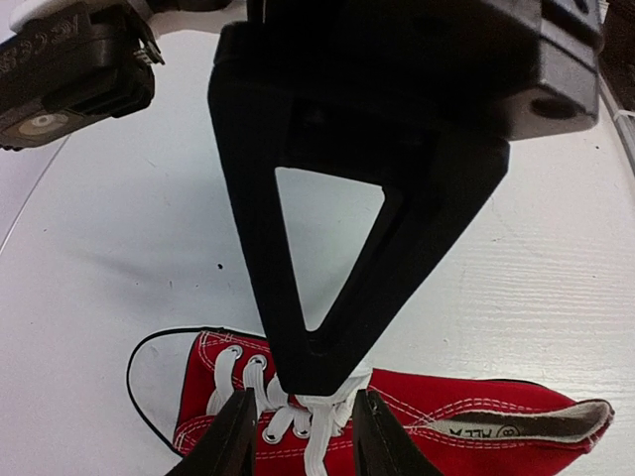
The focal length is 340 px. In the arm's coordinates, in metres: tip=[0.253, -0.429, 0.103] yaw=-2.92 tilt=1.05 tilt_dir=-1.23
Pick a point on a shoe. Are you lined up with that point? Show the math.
Shoe: at (474, 426)
Going straight down, the gripper lands at: (309, 402)
Gap right in the picture ≈ 0.061 m
Gap up in the picture ≈ -0.014 m
Picture right, in the arm's axes = (cos(yaw), sin(yaw)) = (cos(-2.92), sin(-2.92)) = (-0.976, -0.220)
Picture up, in the arm's axes = (-sin(yaw), cos(yaw)) = (0.220, -0.976)
Move = gap right × picture right + gap up × picture up = 0.061 × (-0.976, -0.220) + (-0.014) × (0.220, -0.976) = (-0.063, 0.000) m
New position = tip + move = (0.253, -0.429) + (-0.063, 0.000) = (0.190, -0.429) m
Distance to move = √((-0.063)² + 0.000²) = 0.063 m
Lined up (within 0.02 m)? 0.063 ≥ 0.02, so no
